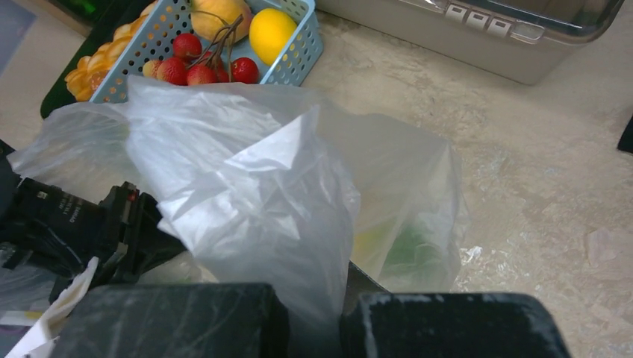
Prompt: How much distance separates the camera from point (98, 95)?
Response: The camera is separated from point (98, 95) by 422 millimeters.

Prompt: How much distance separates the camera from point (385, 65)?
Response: The camera is separated from point (385, 65) by 418 millimeters.

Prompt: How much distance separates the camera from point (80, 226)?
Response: The camera is separated from point (80, 226) by 234 millimeters.

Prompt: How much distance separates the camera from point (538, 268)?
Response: The camera is separated from point (538, 268) by 332 millimeters.

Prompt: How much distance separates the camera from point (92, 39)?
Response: The camera is separated from point (92, 39) by 536 millimeters.

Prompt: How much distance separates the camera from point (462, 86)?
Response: The camera is separated from point (462, 86) by 388 millimeters.

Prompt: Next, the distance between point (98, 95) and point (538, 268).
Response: The estimated distance from point (538, 268) to point (98, 95) is 563 millimeters.

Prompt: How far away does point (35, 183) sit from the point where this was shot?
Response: The estimated depth of point (35, 183) from the camera is 225 millimeters.

